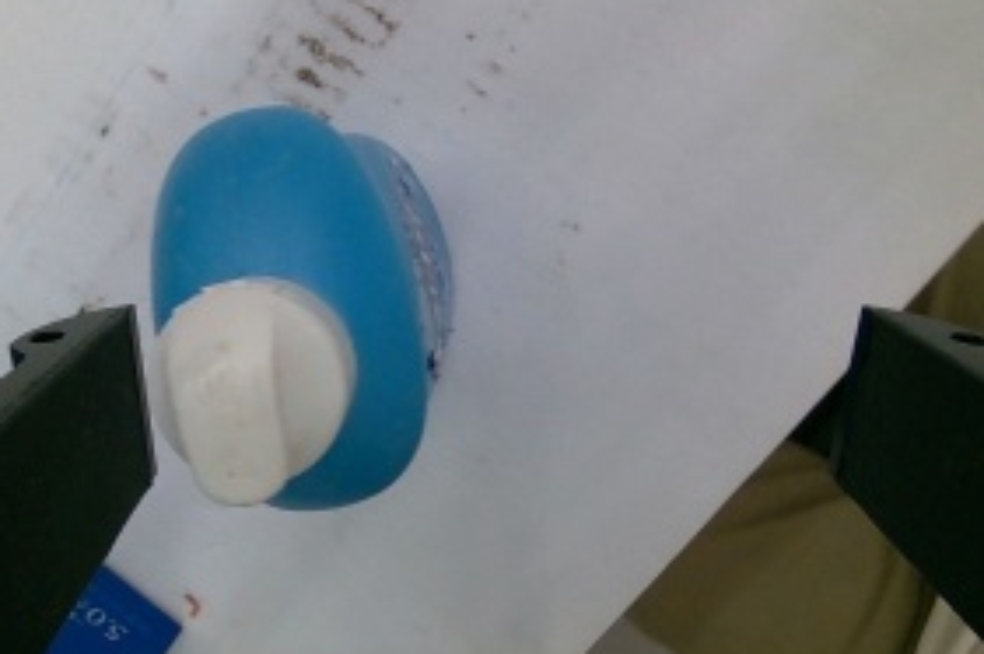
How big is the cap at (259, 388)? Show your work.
True size ~ 3.4 cm
Opposite edges: (245, 282), (275, 496)
Size in the image = sqrt((275 - 245)**2 + (496 - 282)**2) = 216 px
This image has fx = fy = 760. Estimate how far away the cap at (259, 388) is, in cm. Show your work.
Distance from the camera = focal length * true size / size in the image = 760 * 3.4 / 216 = 12.0 cm
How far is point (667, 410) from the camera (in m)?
0.307
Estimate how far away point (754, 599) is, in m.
0.437
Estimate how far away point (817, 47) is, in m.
0.282
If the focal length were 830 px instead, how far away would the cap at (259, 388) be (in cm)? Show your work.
Distance from the camera = focal length * true size / size in the image = 830 * 3.4 / 216 = 13.1 cm
